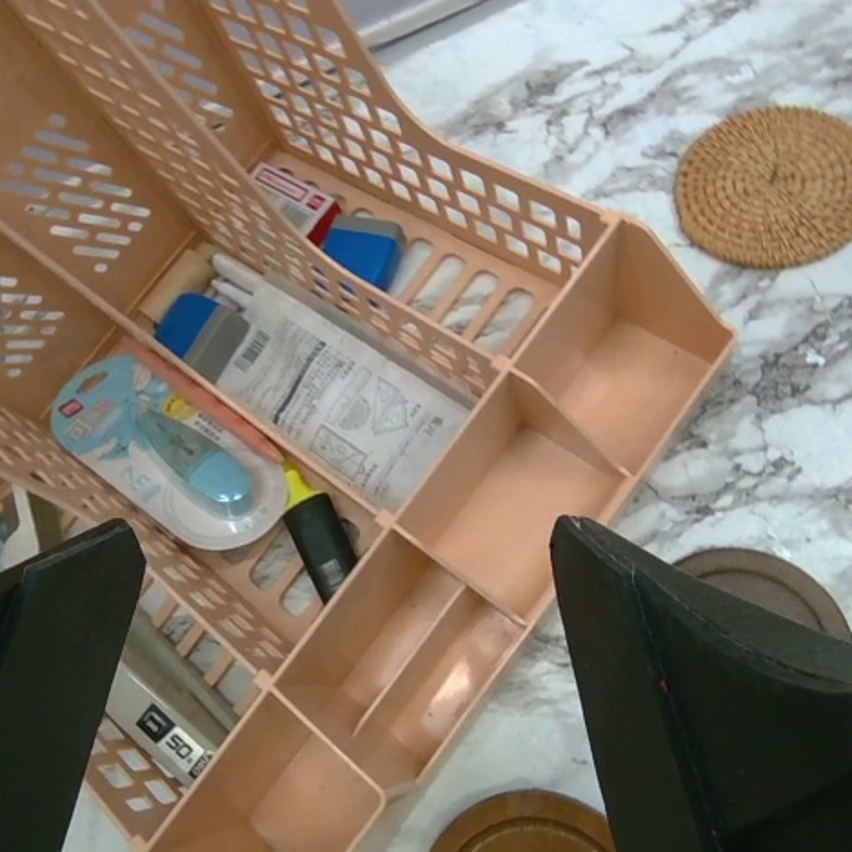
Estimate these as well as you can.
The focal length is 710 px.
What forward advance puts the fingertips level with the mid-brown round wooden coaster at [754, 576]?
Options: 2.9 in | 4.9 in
2.9 in
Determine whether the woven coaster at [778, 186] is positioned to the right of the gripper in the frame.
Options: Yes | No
Yes
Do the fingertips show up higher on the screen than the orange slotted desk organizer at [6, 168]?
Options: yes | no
no
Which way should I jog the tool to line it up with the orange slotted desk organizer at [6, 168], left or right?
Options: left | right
left
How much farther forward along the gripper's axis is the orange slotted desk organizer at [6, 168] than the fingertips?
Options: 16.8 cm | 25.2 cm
25.2 cm
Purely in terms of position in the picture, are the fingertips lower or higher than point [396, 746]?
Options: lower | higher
higher
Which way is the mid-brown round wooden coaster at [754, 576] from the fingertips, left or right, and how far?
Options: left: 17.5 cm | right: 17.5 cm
right: 17.5 cm
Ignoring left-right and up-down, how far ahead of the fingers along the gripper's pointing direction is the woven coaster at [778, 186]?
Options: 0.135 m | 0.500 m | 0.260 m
0.260 m
